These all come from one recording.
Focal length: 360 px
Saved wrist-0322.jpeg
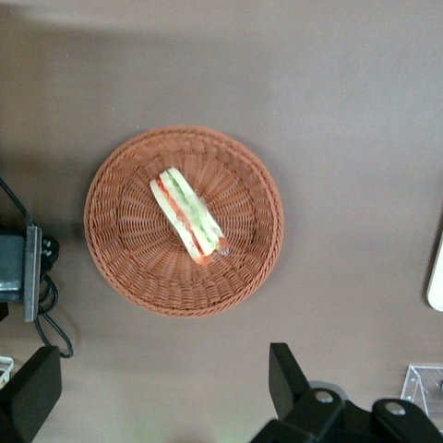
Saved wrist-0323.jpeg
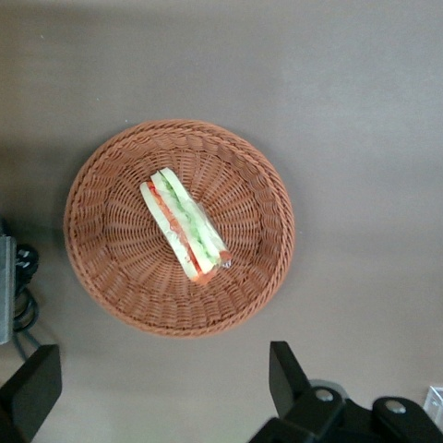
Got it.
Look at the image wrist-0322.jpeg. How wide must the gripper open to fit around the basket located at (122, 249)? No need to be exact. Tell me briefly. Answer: 29cm, roughly.
